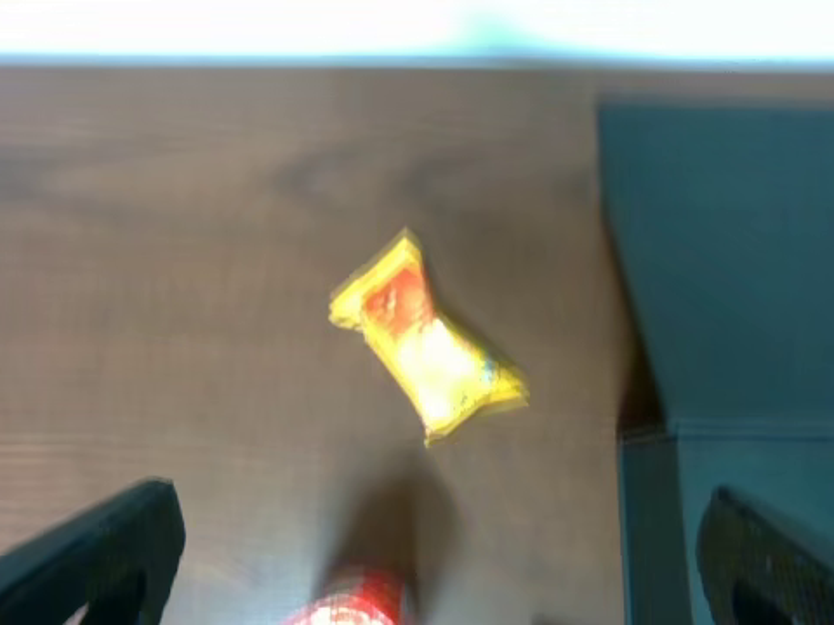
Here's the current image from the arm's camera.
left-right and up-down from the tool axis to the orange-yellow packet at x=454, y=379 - 1.0 cm to the right, 10.7 cm down
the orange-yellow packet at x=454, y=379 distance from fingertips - 23.4 cm
